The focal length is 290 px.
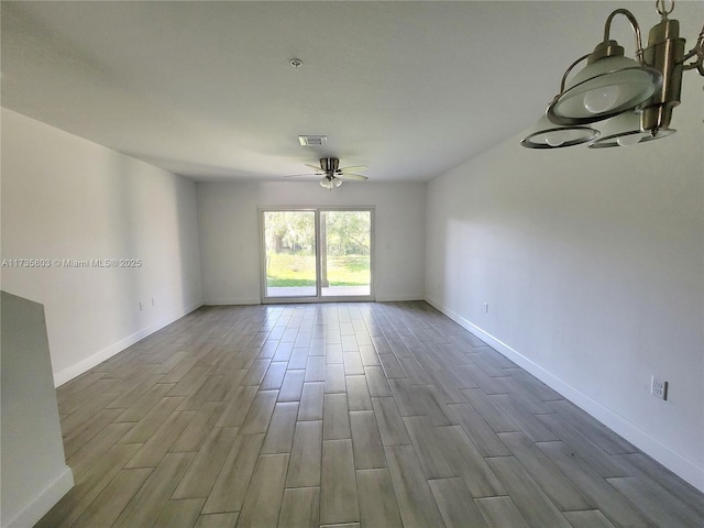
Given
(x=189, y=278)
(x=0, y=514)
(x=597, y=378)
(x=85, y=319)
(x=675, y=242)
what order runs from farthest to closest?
(x=189, y=278) → (x=85, y=319) → (x=597, y=378) → (x=675, y=242) → (x=0, y=514)

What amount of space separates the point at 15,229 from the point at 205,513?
2711mm

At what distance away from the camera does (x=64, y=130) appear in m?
2.80

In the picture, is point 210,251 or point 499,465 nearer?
point 499,465

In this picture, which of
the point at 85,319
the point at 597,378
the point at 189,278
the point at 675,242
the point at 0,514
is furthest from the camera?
the point at 189,278

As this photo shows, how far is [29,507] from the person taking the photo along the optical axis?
1396 millimetres

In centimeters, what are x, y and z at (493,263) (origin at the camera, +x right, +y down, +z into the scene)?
(175, -1, 360)

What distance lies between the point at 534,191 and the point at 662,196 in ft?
3.74

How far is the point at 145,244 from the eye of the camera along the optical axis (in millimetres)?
4117

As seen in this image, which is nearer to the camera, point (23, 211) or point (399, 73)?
point (399, 73)

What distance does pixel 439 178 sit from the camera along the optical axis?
17.2ft

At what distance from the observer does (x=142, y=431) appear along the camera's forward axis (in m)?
2.10

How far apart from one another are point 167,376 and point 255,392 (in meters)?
1.03

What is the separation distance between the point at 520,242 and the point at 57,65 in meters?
3.91

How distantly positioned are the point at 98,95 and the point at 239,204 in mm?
3617

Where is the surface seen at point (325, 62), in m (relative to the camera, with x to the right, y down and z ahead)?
(-0.16, -1.20, 1.74)

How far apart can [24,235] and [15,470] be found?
2.03 metres

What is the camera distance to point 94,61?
1.71 meters

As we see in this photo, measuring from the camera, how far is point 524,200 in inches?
118

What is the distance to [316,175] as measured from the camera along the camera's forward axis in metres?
4.96

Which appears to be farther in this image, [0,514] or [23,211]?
[23,211]

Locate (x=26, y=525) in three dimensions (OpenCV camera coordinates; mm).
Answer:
(-1530, 1230, 1370)

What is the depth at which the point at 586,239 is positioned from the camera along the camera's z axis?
2291mm
